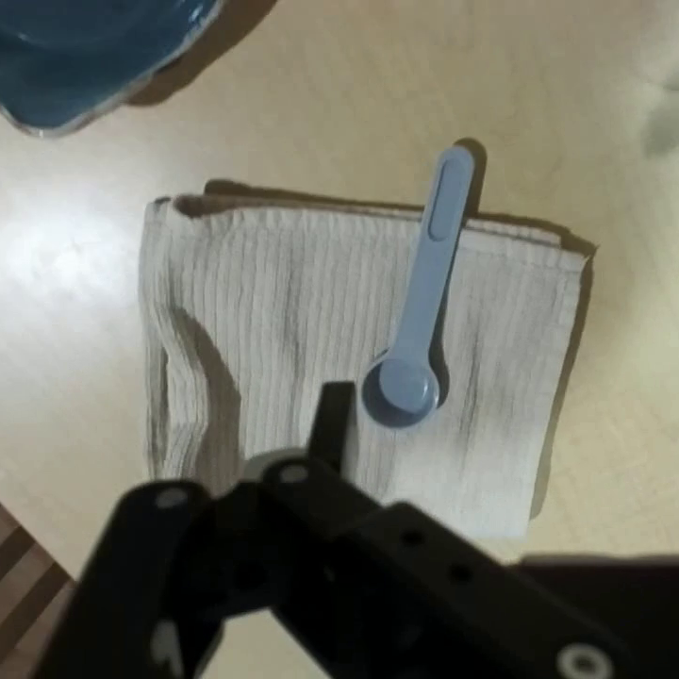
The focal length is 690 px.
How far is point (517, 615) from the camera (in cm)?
7.6
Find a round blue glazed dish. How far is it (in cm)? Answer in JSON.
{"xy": [57, 52], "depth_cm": 31.5}
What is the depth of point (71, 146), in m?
0.344
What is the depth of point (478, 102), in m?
0.339
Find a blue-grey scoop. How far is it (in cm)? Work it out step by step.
Pixel: (428, 279)
Opposite edges: (395, 428), (437, 164)
Apparent size = sqrt((437 - 395)^2 + (428 - 164)^2) = 267 px
Physical size ≈ 13.8 cm
Depth = focal length * physical size / apparent size = 690 * 13.8 / 267 = 35.7 cm
